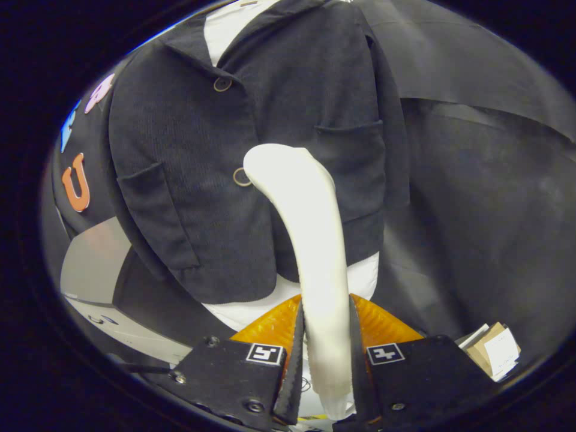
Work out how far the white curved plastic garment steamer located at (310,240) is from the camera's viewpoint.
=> around 12.0 centimetres
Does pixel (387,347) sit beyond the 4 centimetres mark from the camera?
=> yes
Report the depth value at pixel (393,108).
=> around 20.9 centimetres
